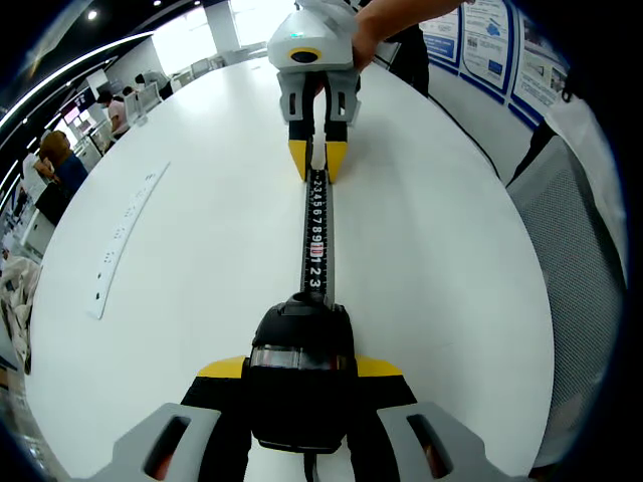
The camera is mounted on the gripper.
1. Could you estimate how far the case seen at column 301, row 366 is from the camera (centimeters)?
7.4 cm
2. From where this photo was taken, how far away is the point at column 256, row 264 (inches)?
7.4 in
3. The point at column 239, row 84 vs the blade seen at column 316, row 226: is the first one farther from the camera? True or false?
true
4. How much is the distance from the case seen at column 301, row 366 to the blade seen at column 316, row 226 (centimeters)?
13.9 cm
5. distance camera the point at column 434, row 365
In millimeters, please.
130 mm
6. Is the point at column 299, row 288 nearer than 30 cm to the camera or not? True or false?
true
